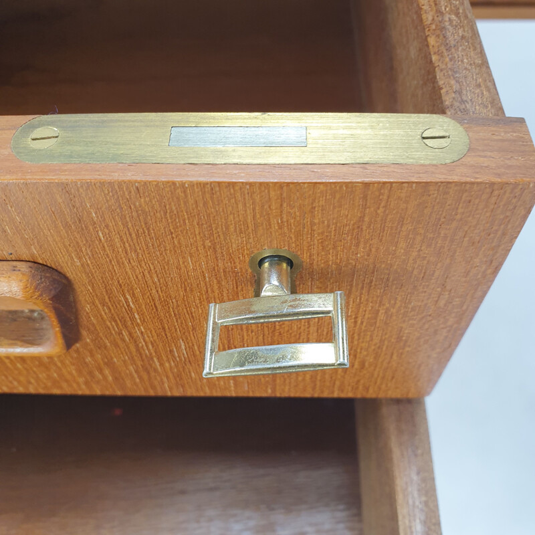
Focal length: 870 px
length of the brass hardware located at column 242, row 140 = 8 centimetres.
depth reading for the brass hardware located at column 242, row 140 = 15 centimetres.
